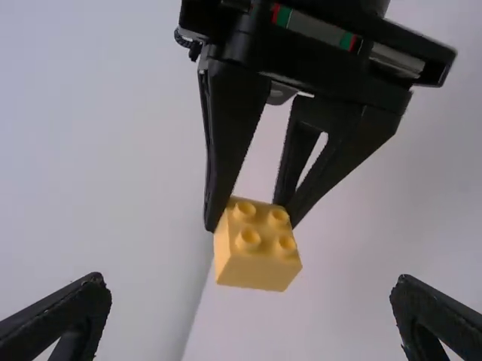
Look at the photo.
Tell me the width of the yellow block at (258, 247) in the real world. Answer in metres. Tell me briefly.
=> Close to 0.037 m.
